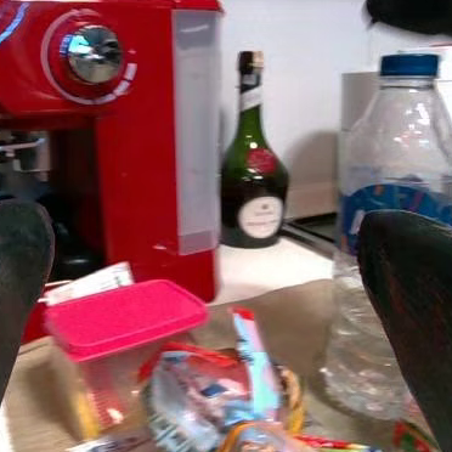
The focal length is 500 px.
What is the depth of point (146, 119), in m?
0.410
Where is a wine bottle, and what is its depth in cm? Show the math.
Position in the image: (255, 179)
Edge pixels: (254, 52), (254, 248)
Size in pixels = 248 - 52 = 196 px
True size ~ 23.2 cm
Distance = focal length * true size / size in pixels = 500 * 23.2 / 196 = 59.2 cm
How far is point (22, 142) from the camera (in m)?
0.413
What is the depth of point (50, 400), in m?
0.308
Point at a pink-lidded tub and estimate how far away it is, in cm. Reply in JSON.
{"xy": [126, 321], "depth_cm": 28.4}
